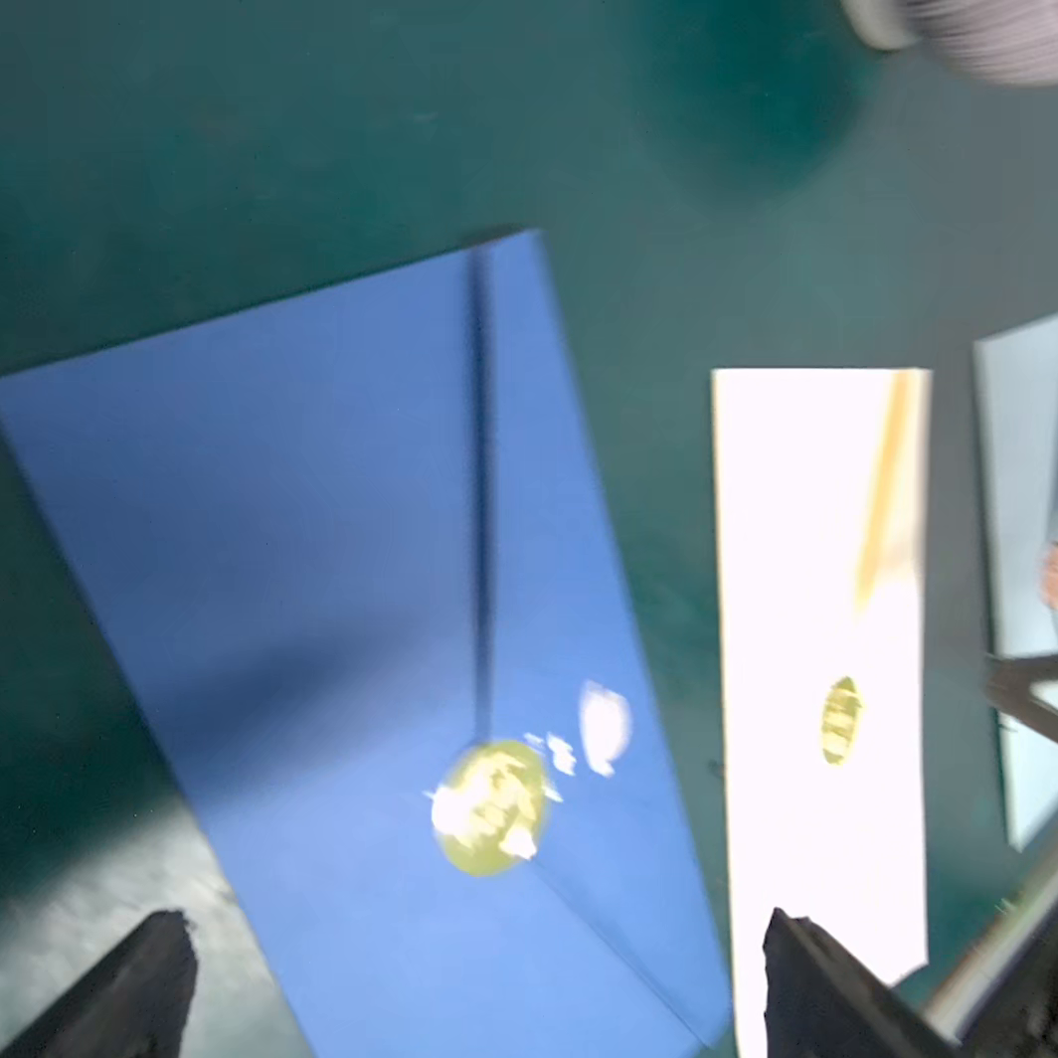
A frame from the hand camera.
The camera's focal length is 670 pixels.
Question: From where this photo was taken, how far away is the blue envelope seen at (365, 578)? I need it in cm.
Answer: Roughly 13.6 cm.

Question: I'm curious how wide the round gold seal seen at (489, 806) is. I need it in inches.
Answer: Just about 1.2 in.

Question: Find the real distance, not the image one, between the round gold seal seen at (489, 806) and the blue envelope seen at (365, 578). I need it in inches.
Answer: ~2.4 in

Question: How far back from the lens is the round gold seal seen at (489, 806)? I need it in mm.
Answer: 157 mm from the camera.

